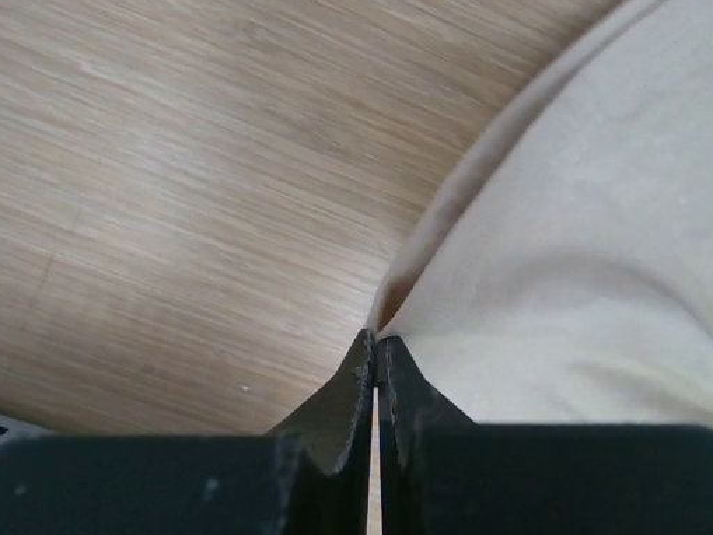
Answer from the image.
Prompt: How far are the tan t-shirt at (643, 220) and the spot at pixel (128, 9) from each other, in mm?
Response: approx 223 mm

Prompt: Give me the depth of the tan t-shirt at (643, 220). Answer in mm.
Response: Roughly 226 mm.

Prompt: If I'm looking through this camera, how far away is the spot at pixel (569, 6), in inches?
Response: About 8.0 in.

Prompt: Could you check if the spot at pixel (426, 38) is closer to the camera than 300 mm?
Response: Yes

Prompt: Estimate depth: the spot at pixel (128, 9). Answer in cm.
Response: I'd estimate 21.6 cm.

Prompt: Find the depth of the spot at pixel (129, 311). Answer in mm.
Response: I'd say 262 mm.

